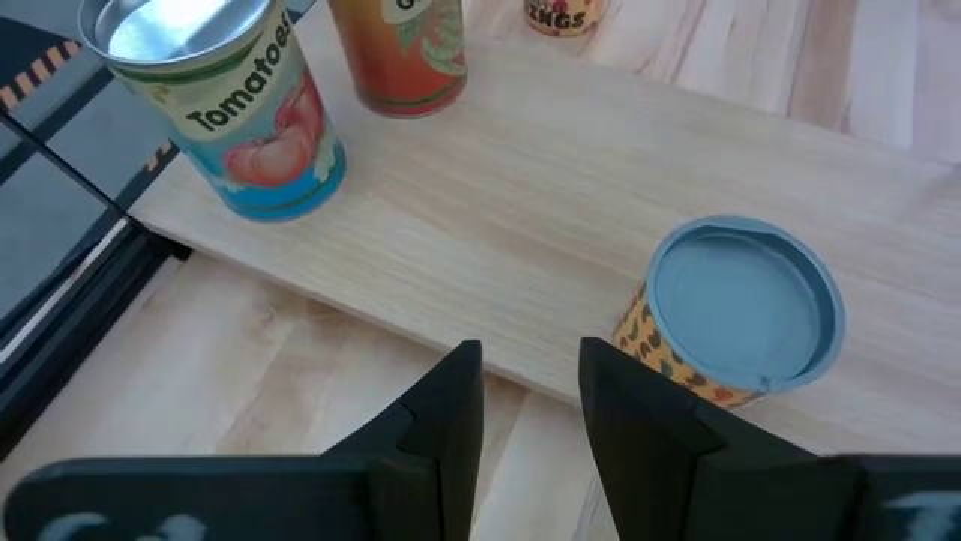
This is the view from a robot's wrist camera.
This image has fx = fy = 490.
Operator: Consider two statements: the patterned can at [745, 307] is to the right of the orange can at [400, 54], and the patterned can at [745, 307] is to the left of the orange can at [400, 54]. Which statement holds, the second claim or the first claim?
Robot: The first claim
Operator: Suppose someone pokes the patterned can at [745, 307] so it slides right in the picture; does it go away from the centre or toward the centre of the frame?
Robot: Away from the centre
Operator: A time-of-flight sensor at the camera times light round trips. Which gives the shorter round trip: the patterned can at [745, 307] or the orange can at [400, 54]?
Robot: The patterned can
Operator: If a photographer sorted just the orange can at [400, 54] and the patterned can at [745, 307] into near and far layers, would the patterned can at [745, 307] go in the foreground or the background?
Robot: The foreground
